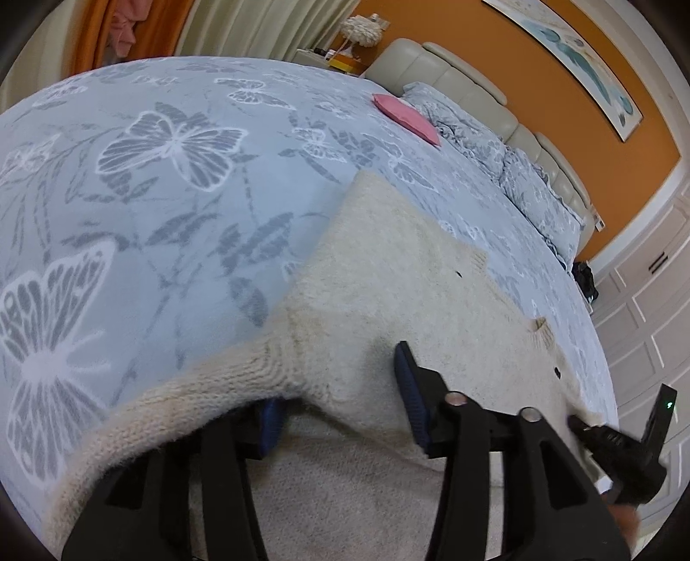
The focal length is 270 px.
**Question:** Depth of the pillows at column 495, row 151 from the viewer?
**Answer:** 1027 millimetres.

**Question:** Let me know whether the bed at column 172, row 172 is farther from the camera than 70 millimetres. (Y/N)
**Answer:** Y

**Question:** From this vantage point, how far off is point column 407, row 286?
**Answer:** That's 171 millimetres.

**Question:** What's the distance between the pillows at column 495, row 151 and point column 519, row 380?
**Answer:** ~1240 millimetres

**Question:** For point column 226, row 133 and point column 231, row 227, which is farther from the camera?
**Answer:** point column 226, row 133

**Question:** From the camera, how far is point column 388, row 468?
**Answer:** The camera is 97 millimetres from point column 388, row 468.

